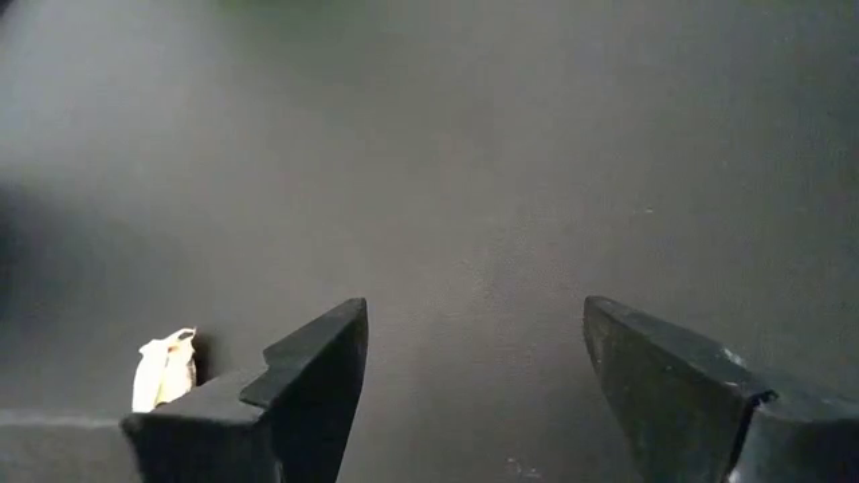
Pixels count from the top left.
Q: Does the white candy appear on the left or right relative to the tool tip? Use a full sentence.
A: From the hand's current position, the white candy is to the left.
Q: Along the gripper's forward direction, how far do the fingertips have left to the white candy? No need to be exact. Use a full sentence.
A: Looking down the gripper's axis, the fingertips are behind the white candy by 30 millimeters.
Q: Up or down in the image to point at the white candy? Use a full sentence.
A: In this camera frame, the fingers aim at the white candy once they move down.
